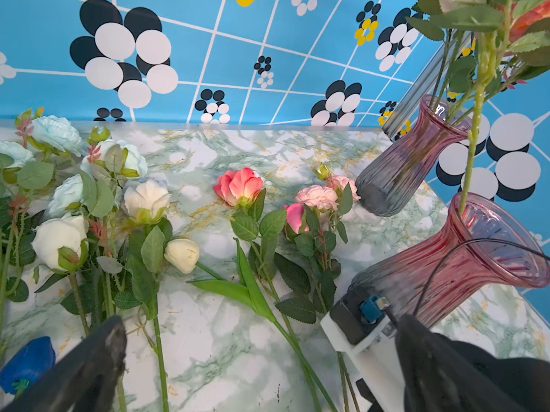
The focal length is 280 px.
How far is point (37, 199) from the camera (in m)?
0.361
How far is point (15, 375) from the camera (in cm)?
23.8
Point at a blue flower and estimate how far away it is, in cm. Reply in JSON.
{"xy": [32, 362], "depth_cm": 24.7}
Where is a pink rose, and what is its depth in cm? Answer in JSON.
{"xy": [336, 181], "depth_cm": 51.3}
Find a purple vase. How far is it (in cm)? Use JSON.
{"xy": [388, 181], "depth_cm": 52.4}
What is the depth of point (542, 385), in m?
0.116
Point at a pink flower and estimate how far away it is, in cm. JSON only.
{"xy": [238, 187], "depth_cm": 43.5}
